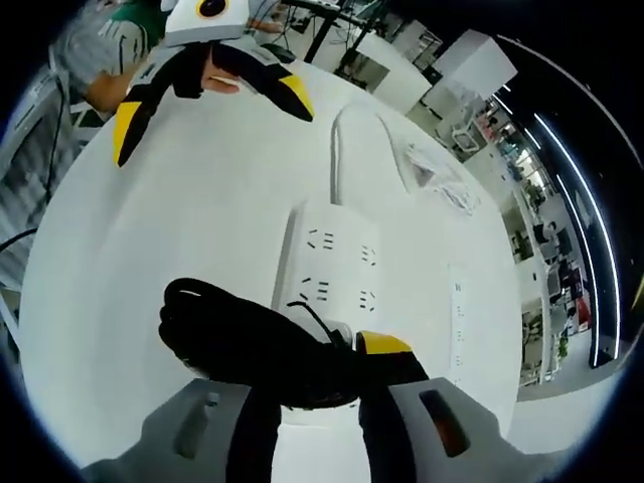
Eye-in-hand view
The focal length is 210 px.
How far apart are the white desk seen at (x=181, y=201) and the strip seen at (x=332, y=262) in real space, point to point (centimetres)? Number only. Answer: 15.9
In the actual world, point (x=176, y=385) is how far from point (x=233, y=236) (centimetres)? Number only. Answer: 15.0
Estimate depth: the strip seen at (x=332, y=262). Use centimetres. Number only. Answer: 19.7
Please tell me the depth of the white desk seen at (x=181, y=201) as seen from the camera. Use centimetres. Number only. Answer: 17.3
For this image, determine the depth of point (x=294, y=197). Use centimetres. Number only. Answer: 23.3
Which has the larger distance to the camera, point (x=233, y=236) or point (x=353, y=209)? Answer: point (x=353, y=209)
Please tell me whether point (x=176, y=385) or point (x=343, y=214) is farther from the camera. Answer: point (x=343, y=214)
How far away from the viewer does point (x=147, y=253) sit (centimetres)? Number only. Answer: 14.3
